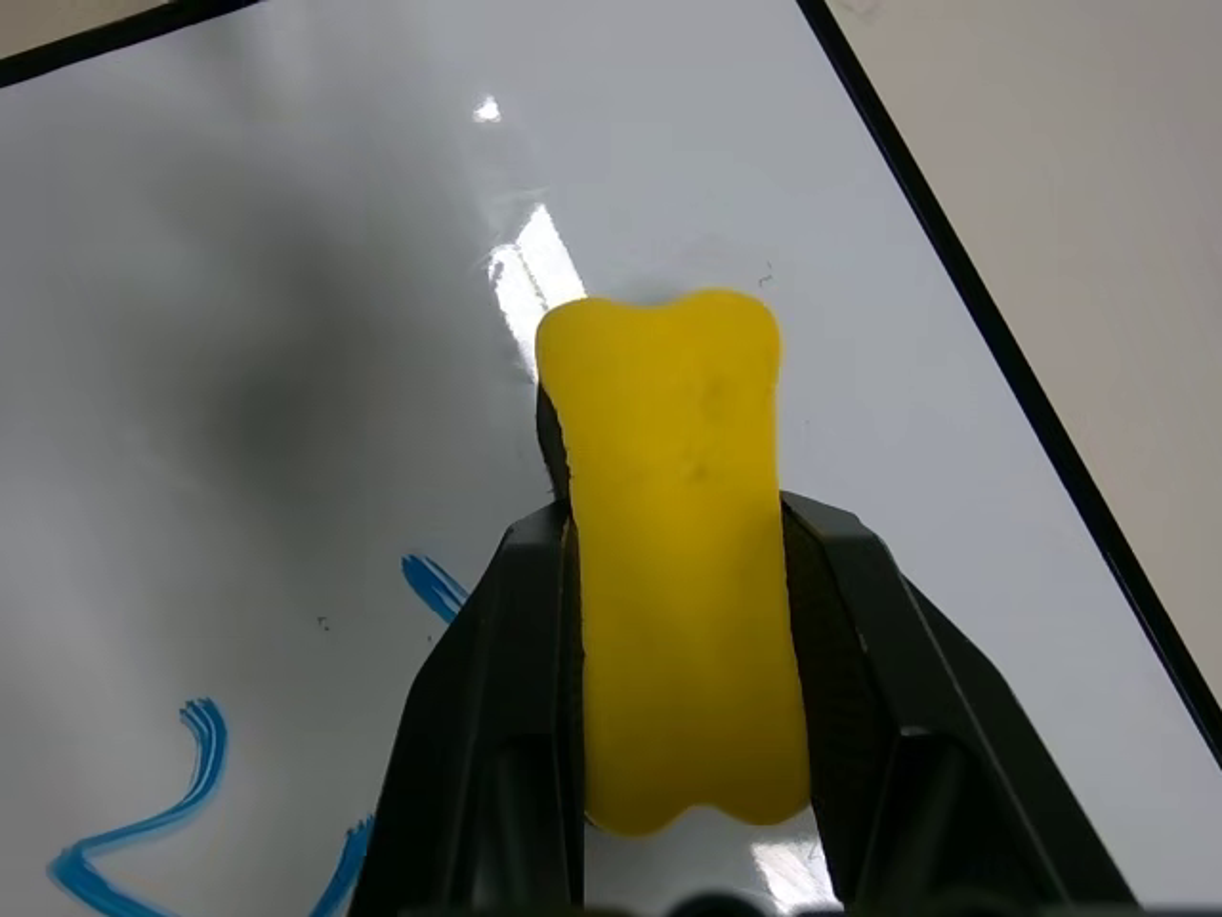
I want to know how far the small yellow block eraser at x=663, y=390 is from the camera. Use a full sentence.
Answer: From where the picture was taken, the small yellow block eraser at x=663, y=390 is about 9.4 cm away.
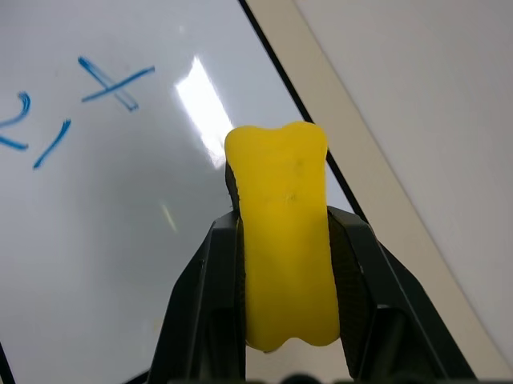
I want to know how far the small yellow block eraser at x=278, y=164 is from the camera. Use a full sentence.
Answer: From where the picture was taken, the small yellow block eraser at x=278, y=164 is about 9.1 cm away.
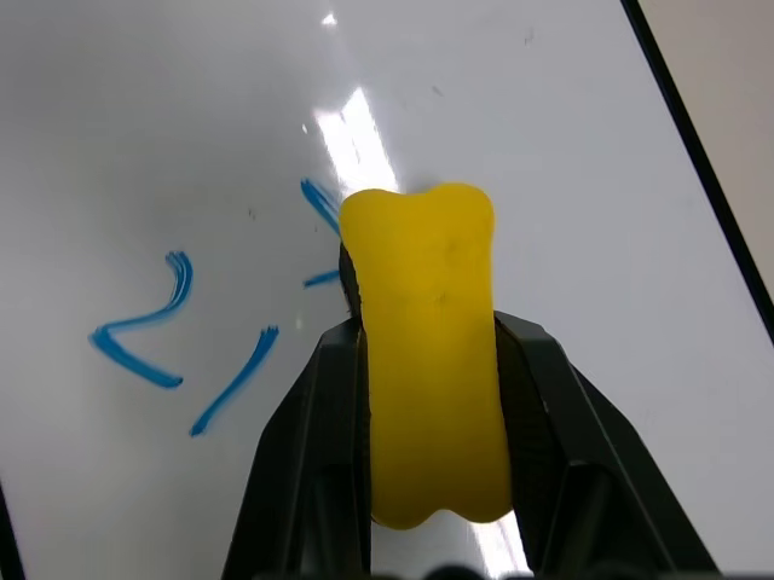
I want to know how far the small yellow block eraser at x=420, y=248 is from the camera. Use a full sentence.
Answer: From where the picture was taken, the small yellow block eraser at x=420, y=248 is about 9.0 cm away.
